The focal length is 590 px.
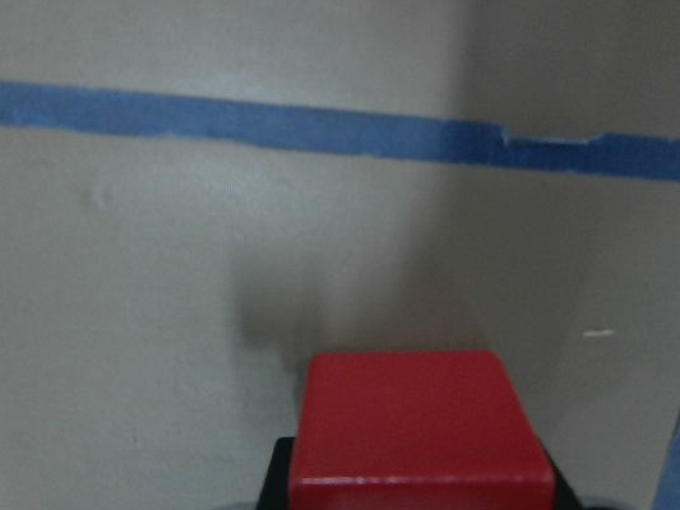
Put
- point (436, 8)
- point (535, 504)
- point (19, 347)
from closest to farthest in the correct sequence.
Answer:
point (535, 504), point (436, 8), point (19, 347)

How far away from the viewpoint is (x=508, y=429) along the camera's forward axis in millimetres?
118

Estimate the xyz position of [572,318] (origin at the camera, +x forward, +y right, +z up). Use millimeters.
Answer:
(149, 59, -16)

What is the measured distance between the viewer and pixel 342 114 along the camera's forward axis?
13.4 centimetres

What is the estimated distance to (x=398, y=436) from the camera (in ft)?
0.387

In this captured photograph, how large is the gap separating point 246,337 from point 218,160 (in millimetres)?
46

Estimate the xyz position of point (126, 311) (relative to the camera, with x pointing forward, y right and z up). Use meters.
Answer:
(0.152, -0.054, -0.014)

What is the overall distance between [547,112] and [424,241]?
0.041m

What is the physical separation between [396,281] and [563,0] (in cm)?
7.3

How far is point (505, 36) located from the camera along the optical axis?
128 millimetres

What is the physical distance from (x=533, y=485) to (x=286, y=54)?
101 millimetres

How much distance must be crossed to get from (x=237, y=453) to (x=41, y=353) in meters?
0.058

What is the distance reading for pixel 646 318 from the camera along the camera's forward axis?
148 millimetres

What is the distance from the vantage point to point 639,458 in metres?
0.162

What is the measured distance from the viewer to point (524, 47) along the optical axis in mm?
129

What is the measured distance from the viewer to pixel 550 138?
13.5cm

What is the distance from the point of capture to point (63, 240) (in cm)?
14.6

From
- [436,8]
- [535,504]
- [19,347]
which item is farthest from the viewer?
[19,347]

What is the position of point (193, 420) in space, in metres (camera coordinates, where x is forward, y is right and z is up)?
(0.161, -0.040, -0.045)

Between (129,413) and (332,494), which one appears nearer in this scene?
(332,494)

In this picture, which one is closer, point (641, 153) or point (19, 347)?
point (641, 153)

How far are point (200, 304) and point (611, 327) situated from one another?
10.5 cm
